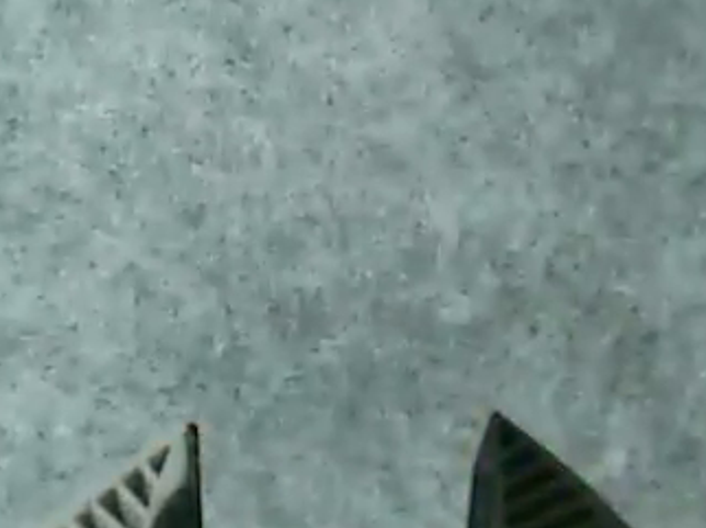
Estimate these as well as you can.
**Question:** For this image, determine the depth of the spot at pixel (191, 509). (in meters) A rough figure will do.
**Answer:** 0.12 m or so.

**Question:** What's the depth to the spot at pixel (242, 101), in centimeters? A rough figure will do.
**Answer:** It's about 16 cm away.

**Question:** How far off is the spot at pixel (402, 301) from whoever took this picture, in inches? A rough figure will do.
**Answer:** 6 in.

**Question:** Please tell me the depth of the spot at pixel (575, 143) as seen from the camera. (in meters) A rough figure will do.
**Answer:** About 0.16 m.

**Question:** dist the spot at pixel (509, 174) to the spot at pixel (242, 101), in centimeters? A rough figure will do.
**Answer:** Straight line: 4 cm.

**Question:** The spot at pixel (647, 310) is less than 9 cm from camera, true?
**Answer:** no

